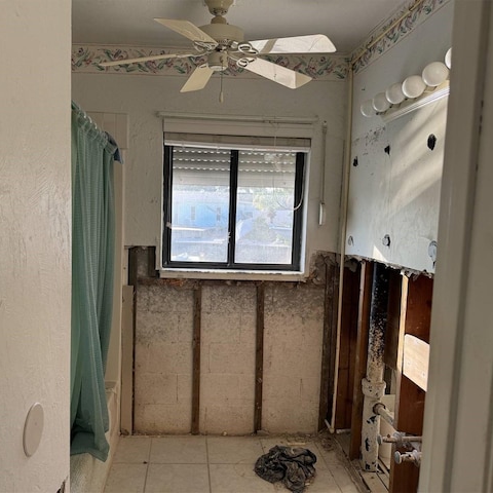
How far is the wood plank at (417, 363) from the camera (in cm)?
191.6
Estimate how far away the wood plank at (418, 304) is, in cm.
205.3
